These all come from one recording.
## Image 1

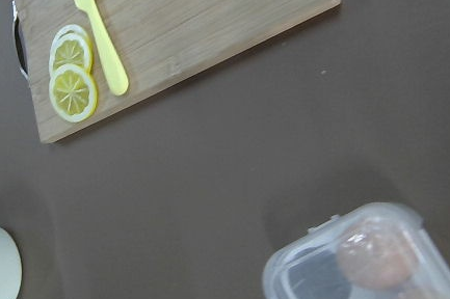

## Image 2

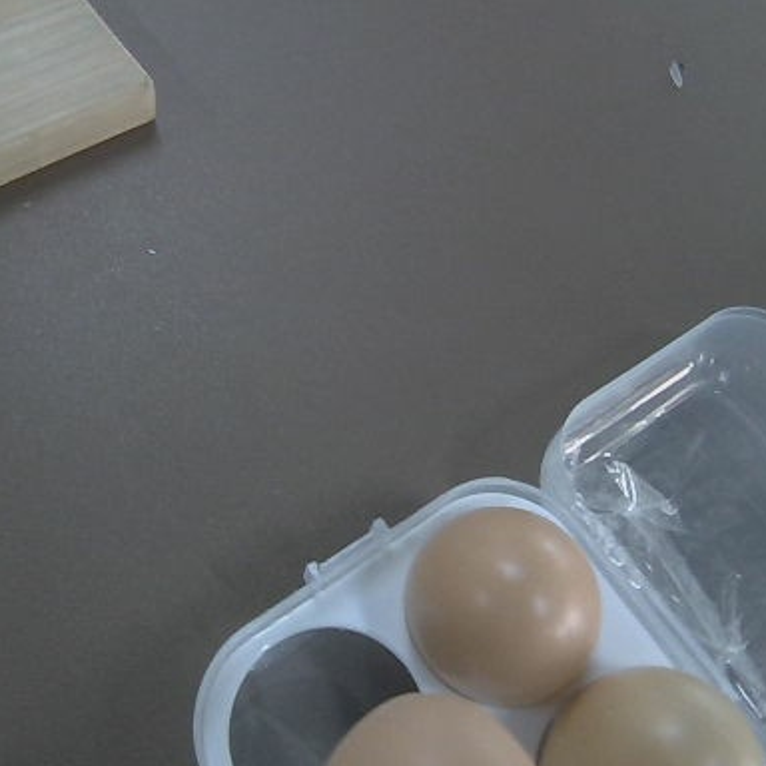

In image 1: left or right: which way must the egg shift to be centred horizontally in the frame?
left
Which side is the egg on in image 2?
right
